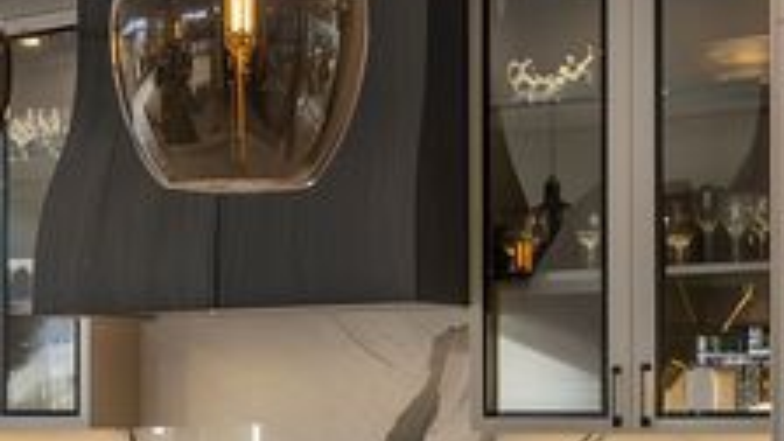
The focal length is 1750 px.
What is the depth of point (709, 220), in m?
4.426
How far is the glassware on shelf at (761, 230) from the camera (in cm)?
436.3
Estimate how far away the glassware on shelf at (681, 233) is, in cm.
444.9
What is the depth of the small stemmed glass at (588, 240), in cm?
462.5
